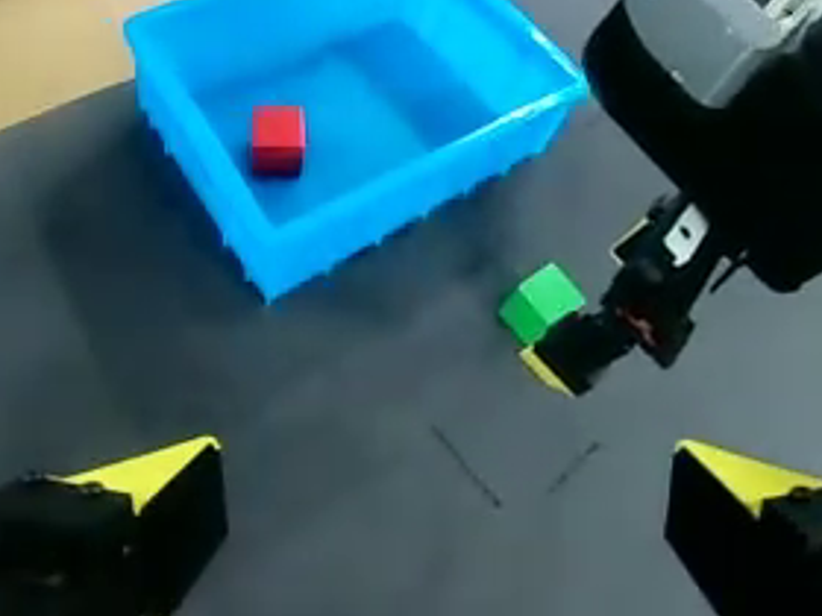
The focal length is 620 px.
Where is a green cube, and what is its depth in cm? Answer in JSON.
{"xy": [541, 300], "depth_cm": 32.0}
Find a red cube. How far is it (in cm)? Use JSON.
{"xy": [274, 136], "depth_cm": 32.4}
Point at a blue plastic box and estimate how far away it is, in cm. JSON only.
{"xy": [362, 195], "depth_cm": 27.3}
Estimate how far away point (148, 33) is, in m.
0.296
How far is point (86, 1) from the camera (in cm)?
133.2
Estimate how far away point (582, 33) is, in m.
0.524
